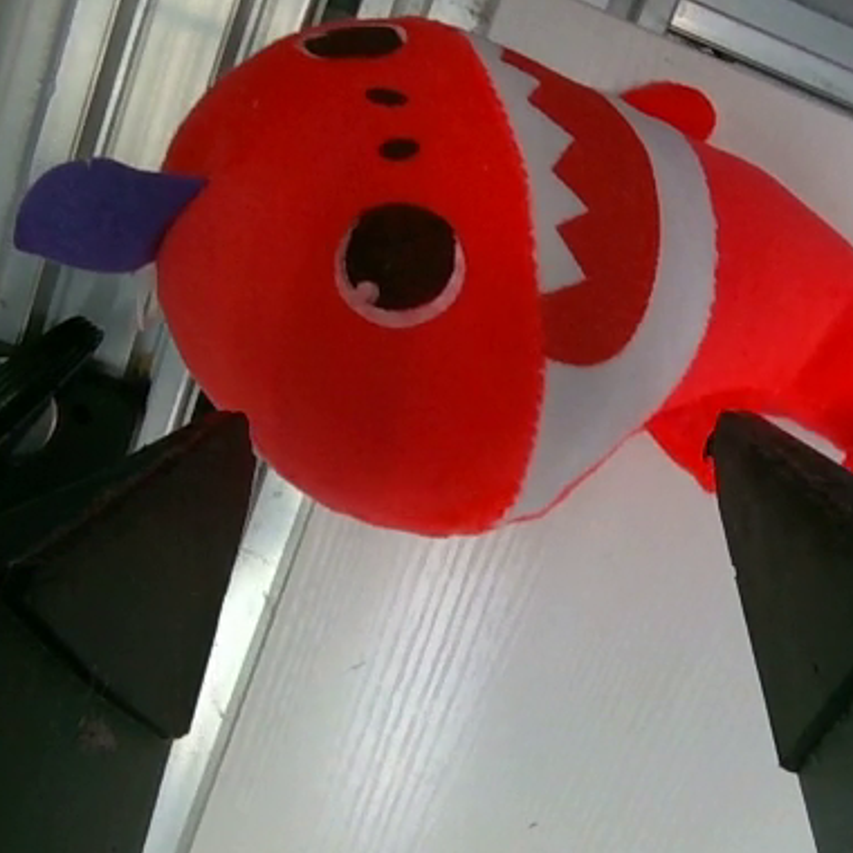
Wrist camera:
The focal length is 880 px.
| point-to-point distance the fish at pixel (456, 268)–the purple fin at pixel (102, 212) | 7 cm |
| the purple fin width across | 3 cm |
| depth to the fish | 16 cm |
